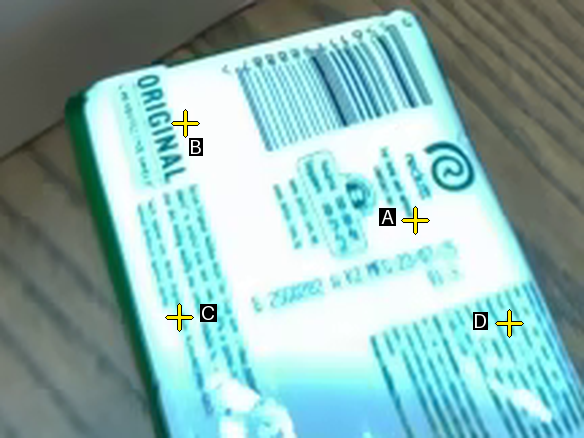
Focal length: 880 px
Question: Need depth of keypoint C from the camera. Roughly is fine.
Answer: 113 mm.

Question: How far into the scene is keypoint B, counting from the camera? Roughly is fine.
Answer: Its depth is about 122 mm.

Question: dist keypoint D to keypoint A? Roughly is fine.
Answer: About 18 mm, straight-line.

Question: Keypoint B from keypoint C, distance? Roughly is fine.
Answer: Best guess: 28 mm.

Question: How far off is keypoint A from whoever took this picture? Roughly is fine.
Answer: Maybe 118 mm.

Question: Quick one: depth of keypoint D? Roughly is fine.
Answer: Somewhere near 114 mm.

